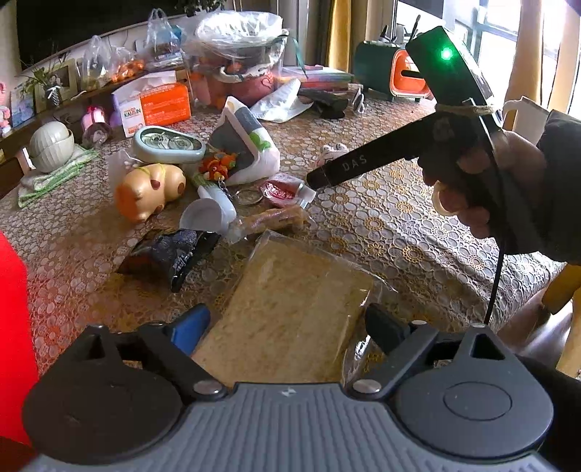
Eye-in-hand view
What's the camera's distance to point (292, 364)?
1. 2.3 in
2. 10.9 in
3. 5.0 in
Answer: 3
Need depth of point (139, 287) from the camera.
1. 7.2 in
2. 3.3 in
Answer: 1
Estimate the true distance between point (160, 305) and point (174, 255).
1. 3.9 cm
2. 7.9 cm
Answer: 1
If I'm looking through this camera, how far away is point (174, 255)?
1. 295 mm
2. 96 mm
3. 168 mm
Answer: 3
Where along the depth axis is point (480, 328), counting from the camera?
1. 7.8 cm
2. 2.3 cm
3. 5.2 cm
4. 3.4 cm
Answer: 1
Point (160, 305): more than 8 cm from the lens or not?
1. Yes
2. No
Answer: 1
